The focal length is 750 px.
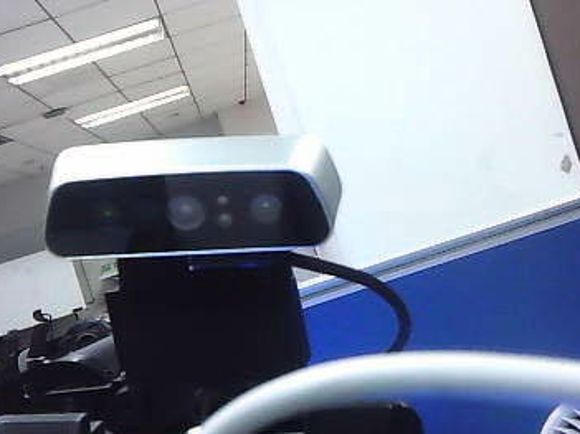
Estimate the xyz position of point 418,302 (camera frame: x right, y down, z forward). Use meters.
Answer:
(0.126, 0.084, 0.739)

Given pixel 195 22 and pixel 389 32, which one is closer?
pixel 389 32

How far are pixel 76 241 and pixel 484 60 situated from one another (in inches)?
74.95

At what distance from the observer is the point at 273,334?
20.8 centimetres

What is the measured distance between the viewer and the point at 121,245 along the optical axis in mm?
191

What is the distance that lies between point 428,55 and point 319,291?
53.91 inches

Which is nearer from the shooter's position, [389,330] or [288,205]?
[288,205]

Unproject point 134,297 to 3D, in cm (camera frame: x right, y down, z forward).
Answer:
(-4.4, 2.3, 21.0)

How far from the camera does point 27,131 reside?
5599mm

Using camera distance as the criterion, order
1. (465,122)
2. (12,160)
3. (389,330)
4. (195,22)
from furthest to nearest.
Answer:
(12,160) > (195,22) > (465,122) > (389,330)

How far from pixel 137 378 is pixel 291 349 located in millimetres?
45

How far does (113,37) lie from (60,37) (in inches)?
13.49

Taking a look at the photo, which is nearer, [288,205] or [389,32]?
[288,205]

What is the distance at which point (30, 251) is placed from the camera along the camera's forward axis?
17.824 ft

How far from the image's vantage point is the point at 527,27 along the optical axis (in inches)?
77.79

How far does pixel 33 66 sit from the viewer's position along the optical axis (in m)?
4.603

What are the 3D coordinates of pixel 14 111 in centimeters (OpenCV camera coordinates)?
(-192.4, -73.7, 518.4)

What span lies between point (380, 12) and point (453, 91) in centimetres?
28.0

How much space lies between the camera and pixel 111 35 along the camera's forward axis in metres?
4.535

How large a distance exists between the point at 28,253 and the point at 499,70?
14.042ft

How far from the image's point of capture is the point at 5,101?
498.9cm

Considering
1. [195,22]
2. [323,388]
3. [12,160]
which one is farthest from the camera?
[12,160]

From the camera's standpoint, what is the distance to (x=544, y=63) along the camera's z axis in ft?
6.454
